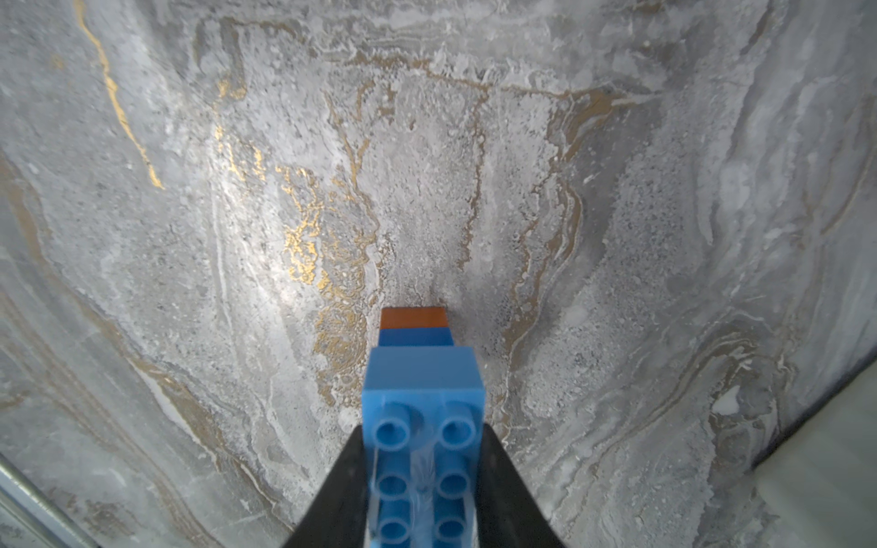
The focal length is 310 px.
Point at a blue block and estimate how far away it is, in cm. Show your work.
Position in the image: (425, 387)
Endpoints: (365, 446), (479, 446)
Size in pixels = 479 - 365 = 114 px
True size ~ 3.0 cm
Depth = focal length * true size / size in pixels = 310 * 3.0 / 114 = 8.2 cm
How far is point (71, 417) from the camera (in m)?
0.16
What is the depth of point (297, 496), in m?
0.19
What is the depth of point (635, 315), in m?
0.17
